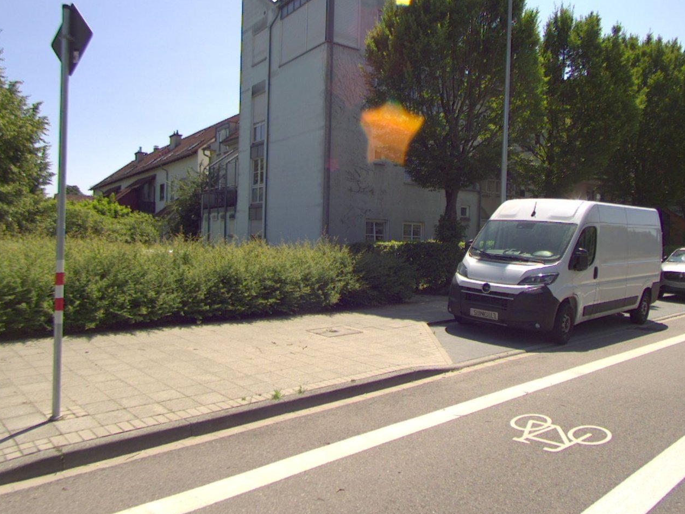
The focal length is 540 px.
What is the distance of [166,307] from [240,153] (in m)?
18.7

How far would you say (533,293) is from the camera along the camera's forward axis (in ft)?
29.1

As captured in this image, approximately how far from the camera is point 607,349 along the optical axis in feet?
28.0

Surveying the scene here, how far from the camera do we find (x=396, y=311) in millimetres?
10922

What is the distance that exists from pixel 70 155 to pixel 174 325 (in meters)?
4.33

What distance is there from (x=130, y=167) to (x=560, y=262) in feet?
190

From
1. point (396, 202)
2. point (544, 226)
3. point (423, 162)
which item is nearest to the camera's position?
point (544, 226)

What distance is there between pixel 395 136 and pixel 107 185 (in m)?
54.4

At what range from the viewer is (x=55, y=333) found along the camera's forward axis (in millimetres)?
7230

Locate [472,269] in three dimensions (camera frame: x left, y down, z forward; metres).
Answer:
(-2.30, 0.21, 9.79)

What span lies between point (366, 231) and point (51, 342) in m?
15.6

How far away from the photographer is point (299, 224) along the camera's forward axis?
2138 centimetres

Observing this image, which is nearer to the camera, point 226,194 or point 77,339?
point 77,339

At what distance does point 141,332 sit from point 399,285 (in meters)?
6.09

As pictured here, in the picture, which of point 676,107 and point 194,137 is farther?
point 194,137

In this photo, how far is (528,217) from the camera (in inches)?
405

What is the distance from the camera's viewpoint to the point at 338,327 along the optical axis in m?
8.94

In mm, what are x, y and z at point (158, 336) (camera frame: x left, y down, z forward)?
(2579, 1064, 7400)

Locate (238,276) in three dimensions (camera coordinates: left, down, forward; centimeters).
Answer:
(184, 34, 942)

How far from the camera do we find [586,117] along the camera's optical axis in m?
17.8

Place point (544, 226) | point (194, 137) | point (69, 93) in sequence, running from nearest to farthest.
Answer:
1. point (69, 93)
2. point (544, 226)
3. point (194, 137)

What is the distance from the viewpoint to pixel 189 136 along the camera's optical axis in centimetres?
5034

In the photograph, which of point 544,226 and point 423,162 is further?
point 423,162
